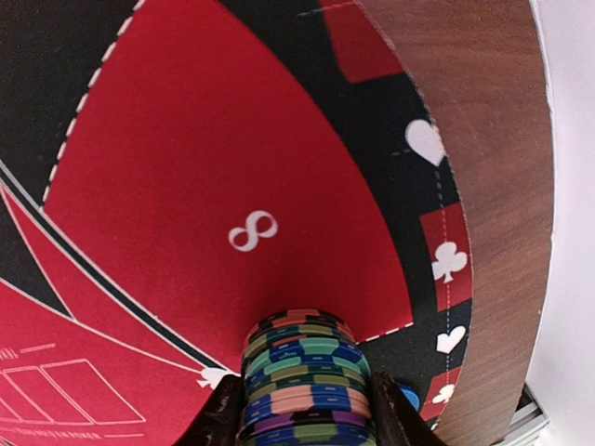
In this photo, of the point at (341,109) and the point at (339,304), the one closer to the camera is the point at (341,109).
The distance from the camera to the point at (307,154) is 8 centimetres.
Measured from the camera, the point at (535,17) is 7 centimetres away.
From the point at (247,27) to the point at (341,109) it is 3 centimetres.
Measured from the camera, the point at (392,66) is 7 centimetres away.
